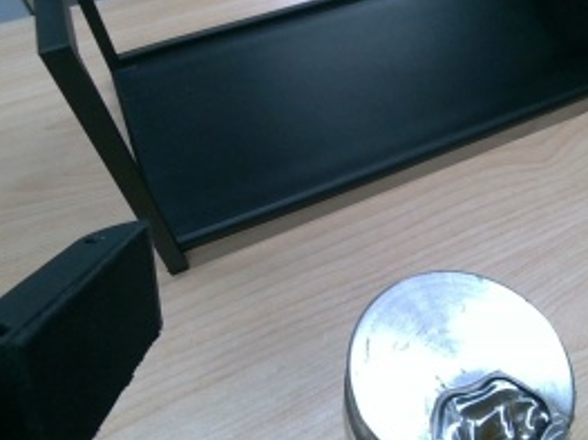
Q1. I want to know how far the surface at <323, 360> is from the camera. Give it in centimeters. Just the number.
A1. 20.4

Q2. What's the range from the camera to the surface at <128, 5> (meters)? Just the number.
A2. 0.433

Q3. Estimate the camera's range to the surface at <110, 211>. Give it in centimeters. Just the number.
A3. 26.8

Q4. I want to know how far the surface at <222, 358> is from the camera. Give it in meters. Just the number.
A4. 0.208

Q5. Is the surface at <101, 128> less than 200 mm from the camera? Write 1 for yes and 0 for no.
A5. 1

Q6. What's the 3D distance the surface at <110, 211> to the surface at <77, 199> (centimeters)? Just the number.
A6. 2.4

